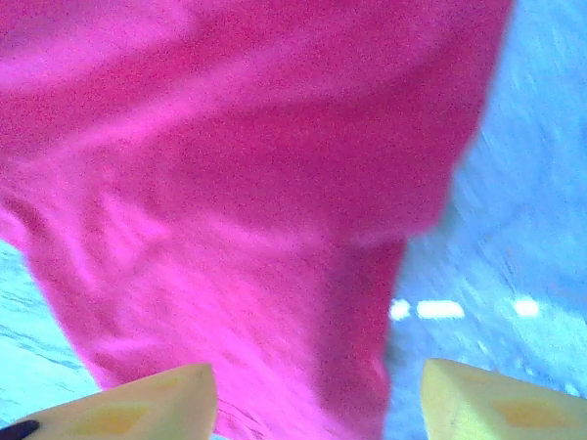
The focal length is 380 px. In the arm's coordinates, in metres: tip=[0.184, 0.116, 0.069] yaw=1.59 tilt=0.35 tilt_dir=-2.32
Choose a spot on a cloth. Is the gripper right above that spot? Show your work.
Cloth: pixel (222, 166)
Spot straight below the gripper: (350, 308)
Gap right in the image ≈ -0.049 m
Gap up in the image ≈ 0.050 m
Image right, in the arm's axes = (cos(yaw), sin(yaw)) = (cos(1.59), sin(1.59)) = (-0.019, 1.000)
Image up, in the arm's axes = (-sin(yaw), cos(yaw)) = (-1.000, -0.019)
Move = gap right × image right + gap up × image up = -0.049 × (-0.019, 1.000) + 0.050 × (-1.000, -0.019) = (-0.049, -0.050) m
Goal = tip + move = (0.184, 0.116) + (-0.049, -0.050) = (0.135, 0.066) m
Distance to move = √((-0.049)² + (-0.050)²) = 0.070 m
Lined up (within 0.02 m)? 0.070 ≥ 0.02, so no
